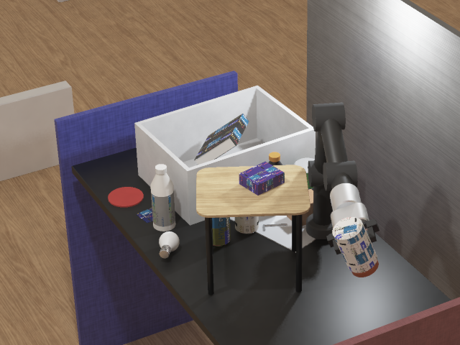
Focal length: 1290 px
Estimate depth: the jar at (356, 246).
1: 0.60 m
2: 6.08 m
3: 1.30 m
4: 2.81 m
4
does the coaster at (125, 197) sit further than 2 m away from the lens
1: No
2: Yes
2
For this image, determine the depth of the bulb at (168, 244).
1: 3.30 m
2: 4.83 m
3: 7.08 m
1
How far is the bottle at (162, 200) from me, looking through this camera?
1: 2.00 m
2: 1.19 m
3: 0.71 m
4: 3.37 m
4
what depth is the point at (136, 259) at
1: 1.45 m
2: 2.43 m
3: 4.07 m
3
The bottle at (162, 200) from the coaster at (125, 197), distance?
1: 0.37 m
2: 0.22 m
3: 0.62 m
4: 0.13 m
2
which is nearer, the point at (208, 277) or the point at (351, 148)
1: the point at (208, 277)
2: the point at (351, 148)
1
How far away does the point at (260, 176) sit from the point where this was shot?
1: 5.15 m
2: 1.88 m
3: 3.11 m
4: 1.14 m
3
